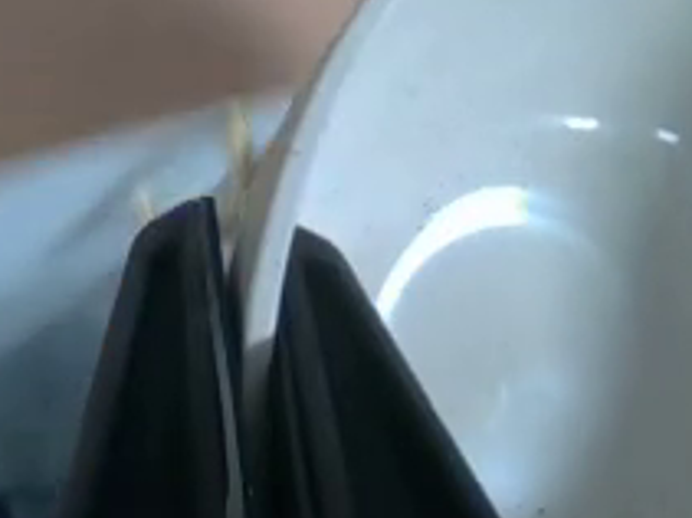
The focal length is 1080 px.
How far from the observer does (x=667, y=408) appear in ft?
0.663

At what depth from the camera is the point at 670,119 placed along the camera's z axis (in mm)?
192

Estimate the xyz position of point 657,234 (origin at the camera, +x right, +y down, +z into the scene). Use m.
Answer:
(0.053, -0.004, 0.200)

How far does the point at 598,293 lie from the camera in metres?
0.200

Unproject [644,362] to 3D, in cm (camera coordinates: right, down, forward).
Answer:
(5.2, 1.9, 20.2)

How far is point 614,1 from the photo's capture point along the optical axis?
17.1 cm

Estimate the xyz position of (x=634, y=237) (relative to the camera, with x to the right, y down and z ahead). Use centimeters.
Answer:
(4.9, -0.3, 20.0)

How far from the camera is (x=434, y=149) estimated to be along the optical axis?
174mm

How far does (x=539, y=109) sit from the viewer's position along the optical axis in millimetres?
184

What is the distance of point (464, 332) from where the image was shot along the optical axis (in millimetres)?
189

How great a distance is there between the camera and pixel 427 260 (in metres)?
0.185

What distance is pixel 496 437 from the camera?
19.0 cm
